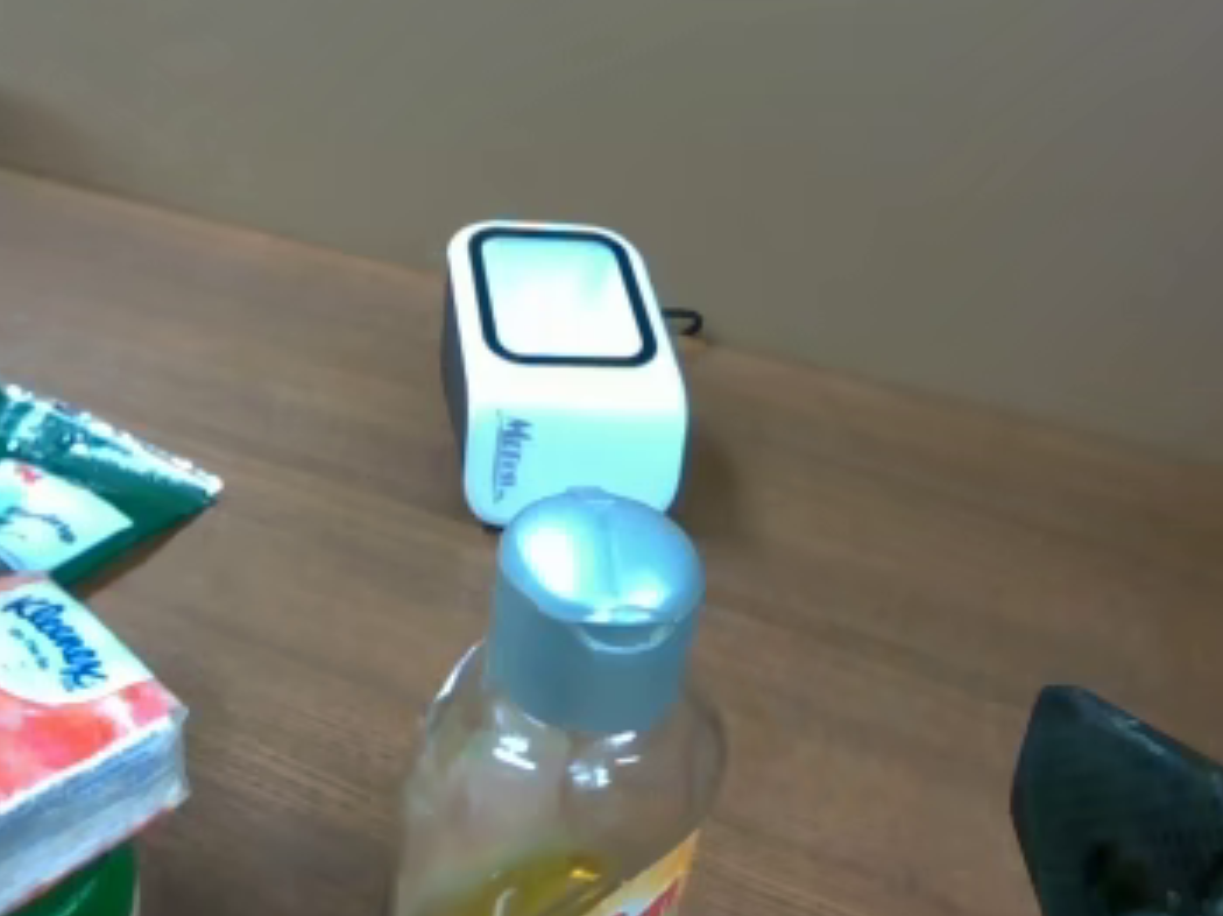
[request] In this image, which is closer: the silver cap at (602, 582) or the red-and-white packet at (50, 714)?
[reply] The silver cap is the nearer one.
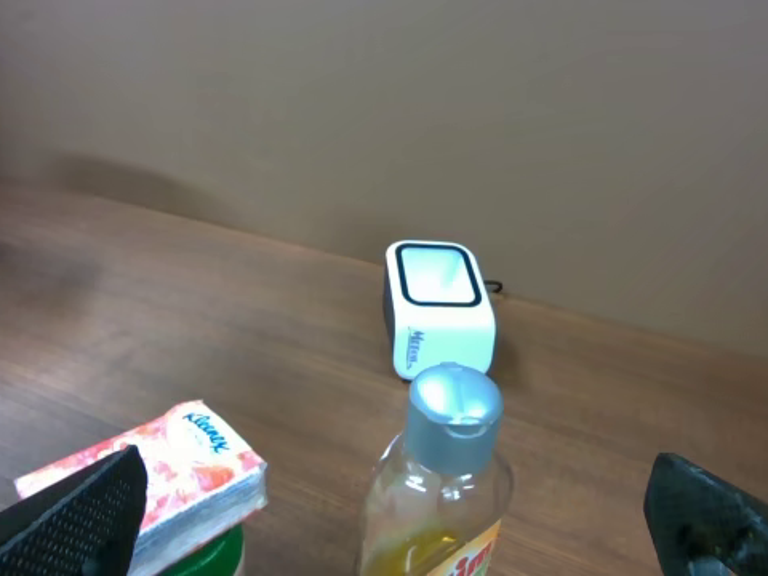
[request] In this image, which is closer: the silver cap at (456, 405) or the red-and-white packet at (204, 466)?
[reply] The silver cap is the nearer one.
